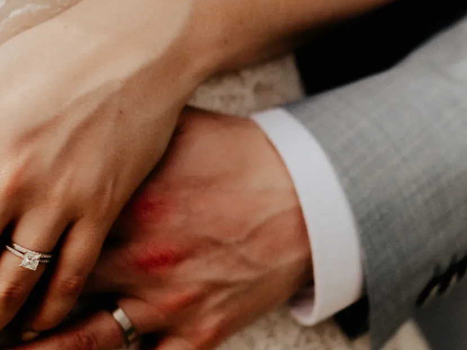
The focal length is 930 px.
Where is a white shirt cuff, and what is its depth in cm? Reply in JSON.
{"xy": [318, 218], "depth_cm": 34.2}
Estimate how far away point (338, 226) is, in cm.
34.3
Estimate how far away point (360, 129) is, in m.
0.347
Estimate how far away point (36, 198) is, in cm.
30.5
